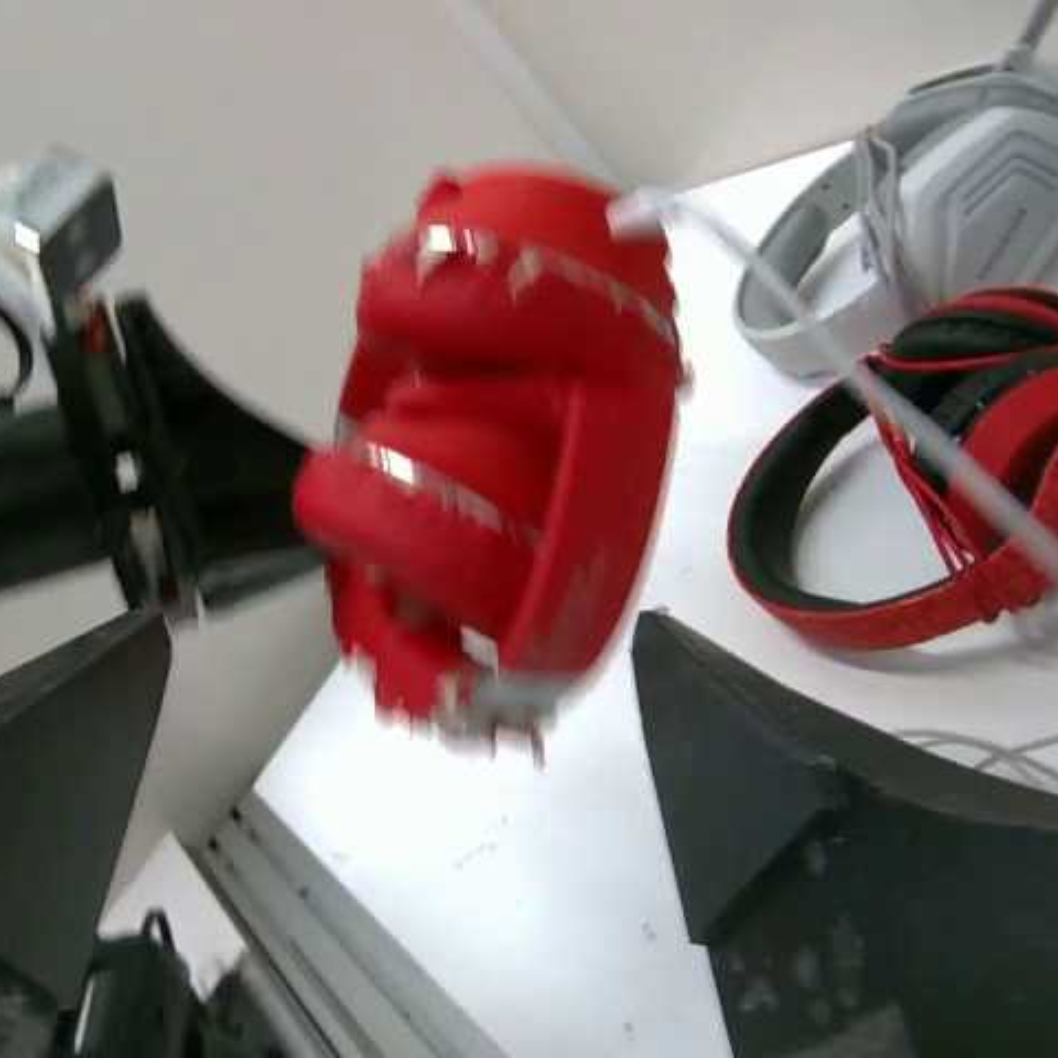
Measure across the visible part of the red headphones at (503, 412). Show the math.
True size ≈ 13.4 cm
Endpoints: (409, 716), (577, 179)
Size in pixels = √((577 - 409)² + (716 - 179)²) = 563 px
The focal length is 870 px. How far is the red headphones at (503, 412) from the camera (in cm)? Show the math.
Distance = focal length × true size / size in pixels = 870 × 13.4 / 563 = 20.7 cm
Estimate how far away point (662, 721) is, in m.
0.131
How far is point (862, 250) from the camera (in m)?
0.488
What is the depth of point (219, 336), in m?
0.722
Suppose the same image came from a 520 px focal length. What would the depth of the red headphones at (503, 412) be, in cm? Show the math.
Distance = focal length × true size / size in pixels = 520 × 13.4 / 563 = 12.4 cm
